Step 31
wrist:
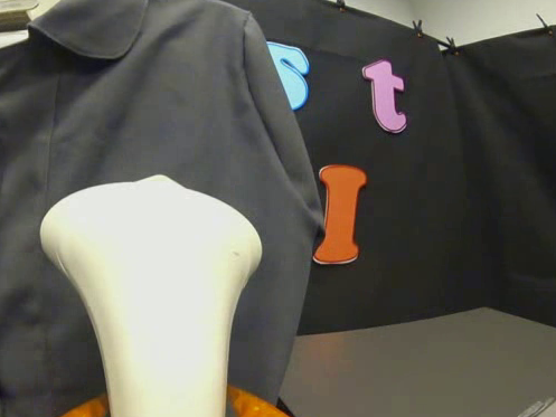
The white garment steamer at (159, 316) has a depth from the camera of 0.109 meters.
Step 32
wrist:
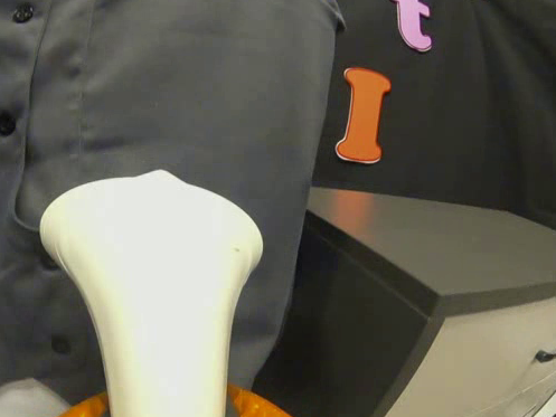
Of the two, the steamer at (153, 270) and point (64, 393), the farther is point (64, 393).
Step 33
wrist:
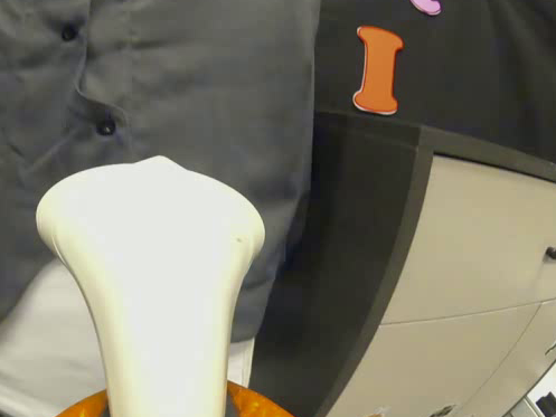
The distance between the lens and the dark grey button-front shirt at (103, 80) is 0.264 meters.
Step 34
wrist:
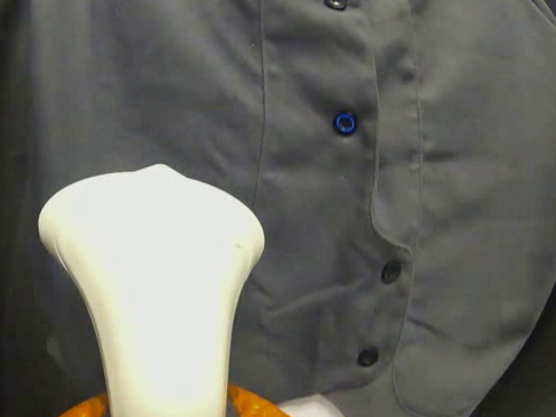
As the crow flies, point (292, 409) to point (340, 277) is 0.136 meters.
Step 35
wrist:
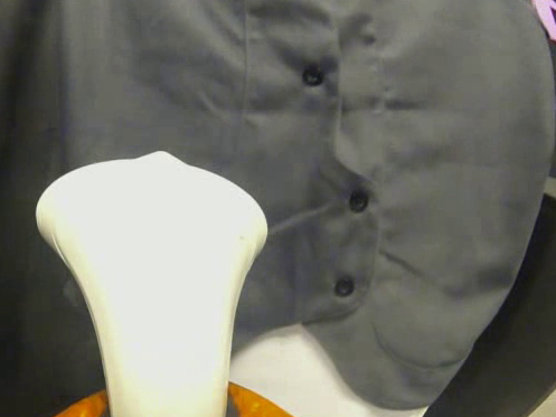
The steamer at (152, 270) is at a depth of 0.117 meters.
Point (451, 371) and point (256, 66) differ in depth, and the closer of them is point (256, 66).
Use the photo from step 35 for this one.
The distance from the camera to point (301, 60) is 0.256 meters.
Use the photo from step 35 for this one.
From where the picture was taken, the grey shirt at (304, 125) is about 0.266 meters away.
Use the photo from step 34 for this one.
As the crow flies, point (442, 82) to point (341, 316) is 0.194 meters.
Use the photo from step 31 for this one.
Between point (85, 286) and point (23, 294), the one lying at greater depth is point (23, 294).
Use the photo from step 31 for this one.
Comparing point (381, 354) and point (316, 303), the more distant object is point (316, 303).
